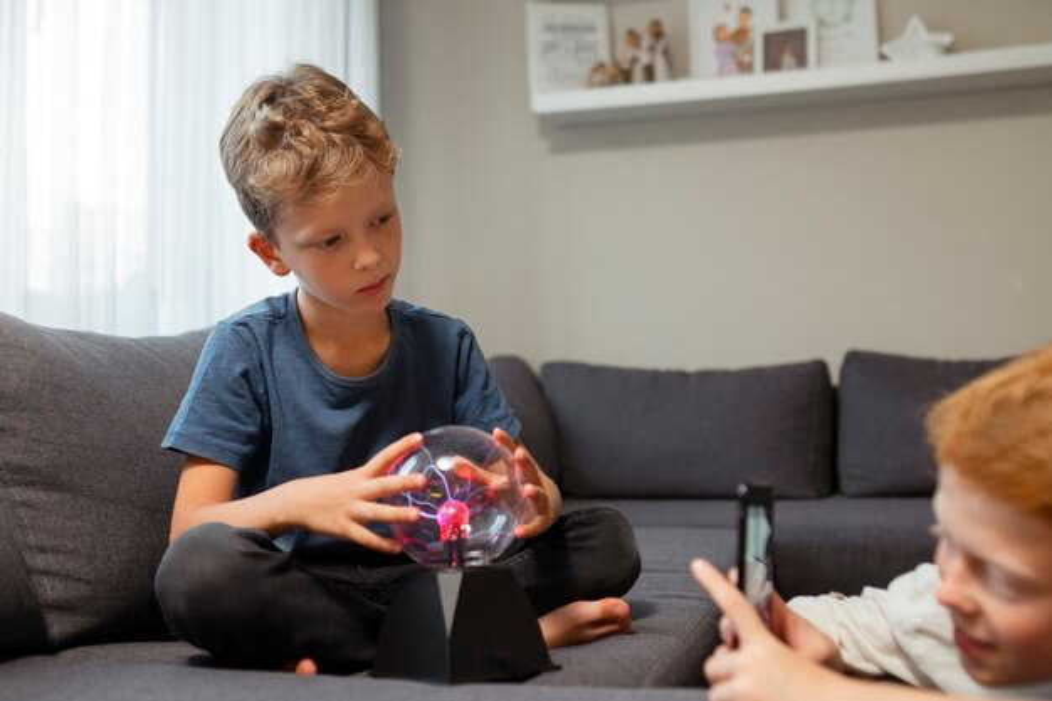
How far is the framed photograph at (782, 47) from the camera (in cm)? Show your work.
Endpoints: (758, 47), (816, 47)
Actual span ≈ 16.5 cm
Span in pixels = 816 - 758 = 58 px
Focal length ≈ 1330 px
Depth = focal length · actual span / span in pixels = 1330 · 16.5 / 58 = 378.4 cm
